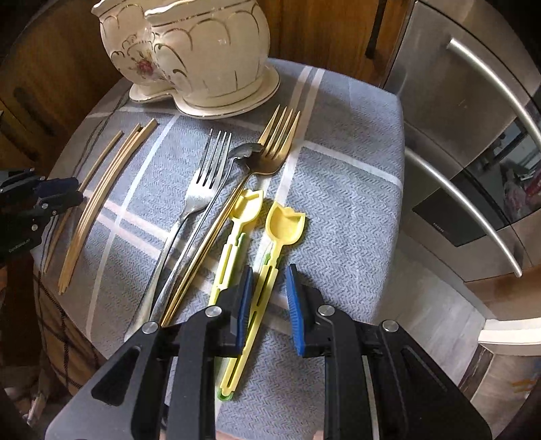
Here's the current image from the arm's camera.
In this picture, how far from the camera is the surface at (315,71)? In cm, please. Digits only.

18.8

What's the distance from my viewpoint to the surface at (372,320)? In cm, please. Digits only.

11.7

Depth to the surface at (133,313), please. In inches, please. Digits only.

4.8

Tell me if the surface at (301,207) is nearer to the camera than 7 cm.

no

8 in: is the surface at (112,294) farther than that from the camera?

no

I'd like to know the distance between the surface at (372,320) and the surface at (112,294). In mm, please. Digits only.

197

